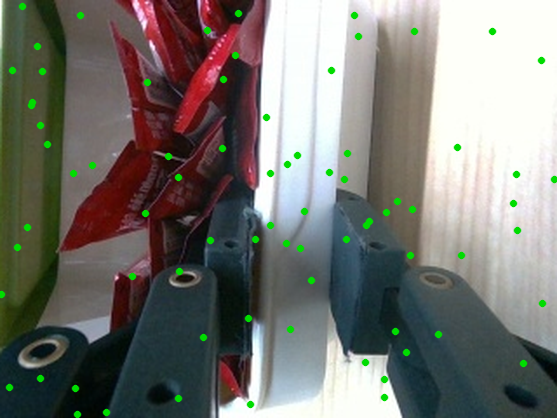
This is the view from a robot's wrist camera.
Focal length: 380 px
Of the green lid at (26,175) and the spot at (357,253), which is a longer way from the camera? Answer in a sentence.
Of the pair the green lid at (26,175) and the spot at (357,253), the one farther out is the green lid at (26,175).
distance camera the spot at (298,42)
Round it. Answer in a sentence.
The z-distance from the camera to the spot at (298,42) is 0.08 m.
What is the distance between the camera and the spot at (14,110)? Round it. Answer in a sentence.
The estimated depth of the spot at (14,110) from the camera is 0.12 m.
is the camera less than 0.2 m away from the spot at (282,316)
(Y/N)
Y
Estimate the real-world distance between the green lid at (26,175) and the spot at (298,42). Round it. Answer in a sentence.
Going straight from the green lid at (26,175) to the spot at (298,42) covers 0.11 m.
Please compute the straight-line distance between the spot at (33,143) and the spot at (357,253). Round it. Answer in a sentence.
The Euclidean distance from the spot at (33,143) to the spot at (357,253) measures 0.13 m.
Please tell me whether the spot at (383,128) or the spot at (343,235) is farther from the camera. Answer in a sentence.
Between the spot at (343,235) and the spot at (383,128), the one that lies farther from the camera is the spot at (383,128).
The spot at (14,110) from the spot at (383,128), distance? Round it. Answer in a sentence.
As the crow flies, the spot at (14,110) to the spot at (383,128) is 0.13 m.
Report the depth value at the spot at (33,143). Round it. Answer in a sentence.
From the lens, the spot at (33,143) is about 0.14 m away.
